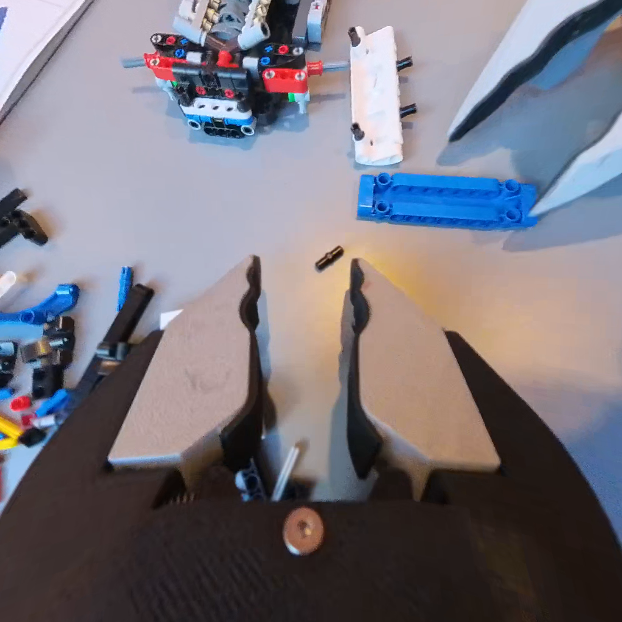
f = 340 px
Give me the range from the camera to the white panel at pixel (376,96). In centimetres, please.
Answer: about 19 cm
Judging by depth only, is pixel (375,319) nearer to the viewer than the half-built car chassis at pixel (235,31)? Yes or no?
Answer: yes
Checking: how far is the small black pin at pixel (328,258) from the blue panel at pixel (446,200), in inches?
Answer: about 3 in
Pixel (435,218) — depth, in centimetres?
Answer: about 18 cm
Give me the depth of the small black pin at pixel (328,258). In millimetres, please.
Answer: about 173 mm
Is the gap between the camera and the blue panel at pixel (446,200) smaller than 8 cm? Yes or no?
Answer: no
